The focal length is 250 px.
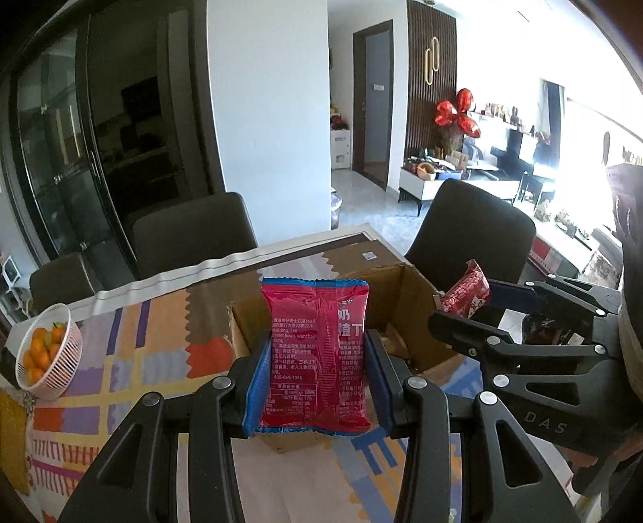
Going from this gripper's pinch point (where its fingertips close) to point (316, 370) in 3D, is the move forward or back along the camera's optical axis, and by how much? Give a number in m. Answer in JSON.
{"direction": "back", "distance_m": 0.026}

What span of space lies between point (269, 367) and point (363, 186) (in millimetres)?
3087

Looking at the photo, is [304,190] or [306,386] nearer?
[306,386]

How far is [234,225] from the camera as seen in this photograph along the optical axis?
26.41 inches

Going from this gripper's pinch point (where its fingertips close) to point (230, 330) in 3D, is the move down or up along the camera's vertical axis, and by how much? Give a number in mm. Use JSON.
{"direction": "down", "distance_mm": 23}

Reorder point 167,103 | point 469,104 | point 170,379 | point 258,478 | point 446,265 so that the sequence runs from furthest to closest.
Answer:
point 469,104
point 167,103
point 446,265
point 170,379
point 258,478

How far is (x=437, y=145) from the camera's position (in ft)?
7.260

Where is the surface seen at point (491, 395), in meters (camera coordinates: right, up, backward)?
(0.060, -0.042, -0.062)

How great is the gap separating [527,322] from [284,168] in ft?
4.187

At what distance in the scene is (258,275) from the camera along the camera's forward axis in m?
0.536

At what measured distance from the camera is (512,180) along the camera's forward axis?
2.367 metres

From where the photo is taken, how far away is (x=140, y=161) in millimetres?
2263

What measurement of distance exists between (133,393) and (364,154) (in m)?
3.710

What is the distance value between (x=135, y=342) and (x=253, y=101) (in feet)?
3.689

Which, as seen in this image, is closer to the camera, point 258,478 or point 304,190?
point 258,478

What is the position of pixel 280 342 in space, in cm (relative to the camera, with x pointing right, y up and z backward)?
(-1.7, -3.1, -10.9)

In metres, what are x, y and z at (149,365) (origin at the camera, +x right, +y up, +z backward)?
(-0.308, -0.166, -0.350)

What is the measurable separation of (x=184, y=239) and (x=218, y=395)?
67.5 centimetres

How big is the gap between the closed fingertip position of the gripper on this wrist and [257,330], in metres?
0.186

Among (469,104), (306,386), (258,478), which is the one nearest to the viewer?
(306,386)

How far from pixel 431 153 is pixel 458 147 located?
15.41 inches

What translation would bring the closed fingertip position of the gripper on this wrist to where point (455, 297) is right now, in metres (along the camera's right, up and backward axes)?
(0.084, 0.020, -0.005)

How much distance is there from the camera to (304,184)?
1.343 m

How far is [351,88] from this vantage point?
8.747 feet

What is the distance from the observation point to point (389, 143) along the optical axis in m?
2.381

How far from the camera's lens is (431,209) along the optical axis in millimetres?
757

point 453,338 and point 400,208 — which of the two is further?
point 400,208
